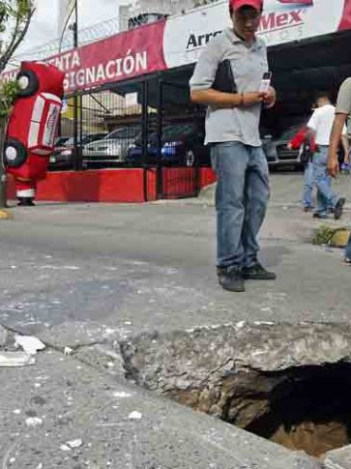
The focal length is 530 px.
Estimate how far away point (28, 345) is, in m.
2.100
